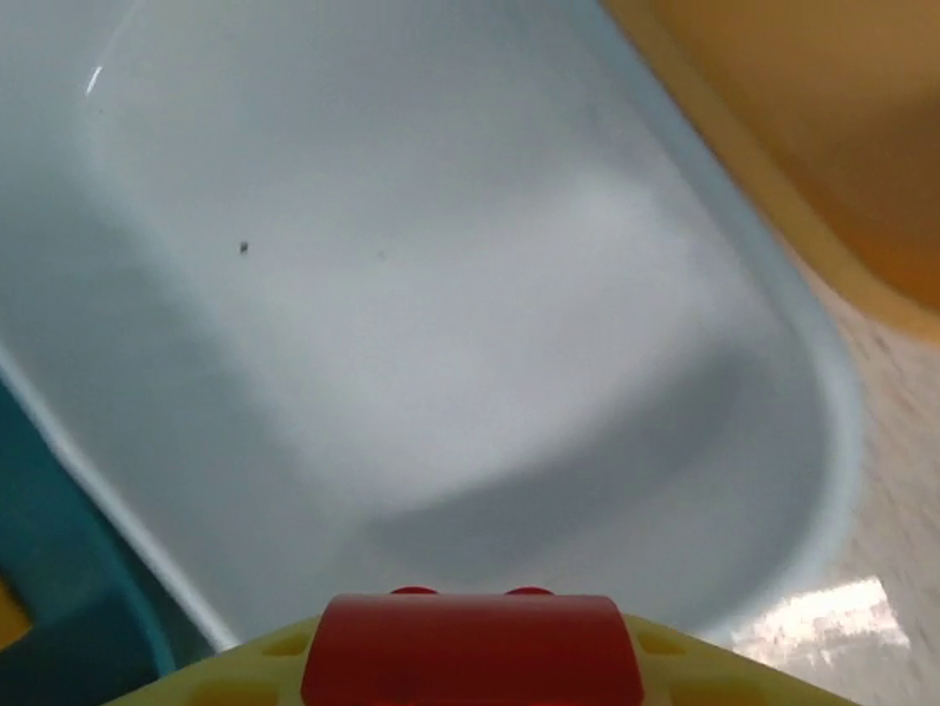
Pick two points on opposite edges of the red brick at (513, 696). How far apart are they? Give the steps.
Real size ~ 3.0 cm
Endpoints: (304, 696), (642, 696)
Size in the image = 642 - 304 = 338 px
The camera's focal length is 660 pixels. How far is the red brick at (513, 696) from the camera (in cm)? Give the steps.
Depth = focal length * real size / size in the image = 660 * 3.0 / 338 = 5.9 cm
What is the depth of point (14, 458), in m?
0.269
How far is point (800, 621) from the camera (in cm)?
19.5
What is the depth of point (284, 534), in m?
0.207
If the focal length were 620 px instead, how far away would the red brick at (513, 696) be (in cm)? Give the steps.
Depth = focal length * real size / size in the image = 620 * 3.0 / 338 = 5.5 cm
